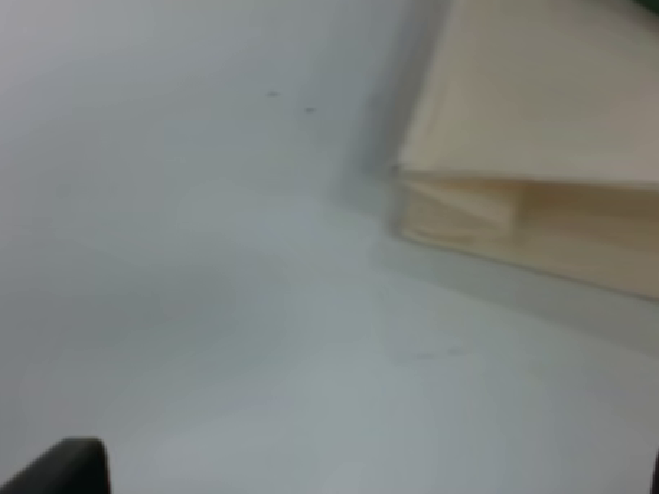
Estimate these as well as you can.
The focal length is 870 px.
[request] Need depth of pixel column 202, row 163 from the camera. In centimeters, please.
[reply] Approx. 46.1 centimeters
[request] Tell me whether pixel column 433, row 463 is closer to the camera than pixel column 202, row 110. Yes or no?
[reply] Yes
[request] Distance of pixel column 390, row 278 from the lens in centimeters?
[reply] Approx. 41.3 centimeters
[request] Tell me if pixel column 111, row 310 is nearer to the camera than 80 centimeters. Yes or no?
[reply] Yes
